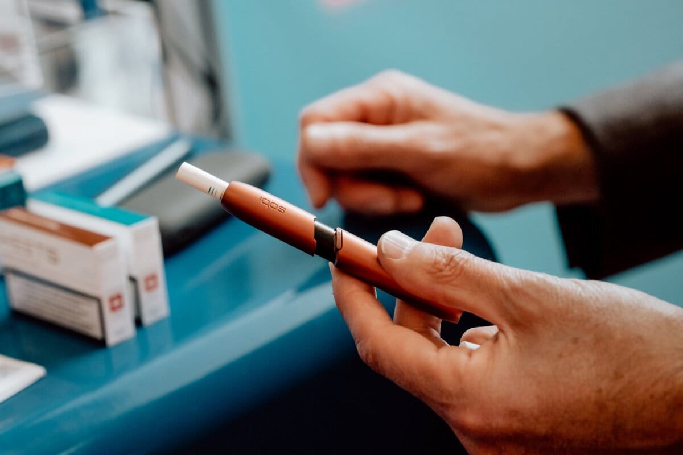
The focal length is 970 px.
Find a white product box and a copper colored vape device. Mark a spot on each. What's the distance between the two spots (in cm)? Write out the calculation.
White product box: pixel (129, 239), depth ≈ 38.4 cm
Copper colored vape device: pixel (307, 234), depth ≈ 36.0 cm
Difference in the image plane ≈ 7.1 cm
Depth difference = 38.4 - 36.0 = 2.4 cm
Distance = √(difference in the image plane² + depth difference²) = √(7.1² + 2.4²) = 7.5 cm
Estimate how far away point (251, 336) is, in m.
0.39
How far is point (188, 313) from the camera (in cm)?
40.9
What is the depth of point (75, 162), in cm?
54.5
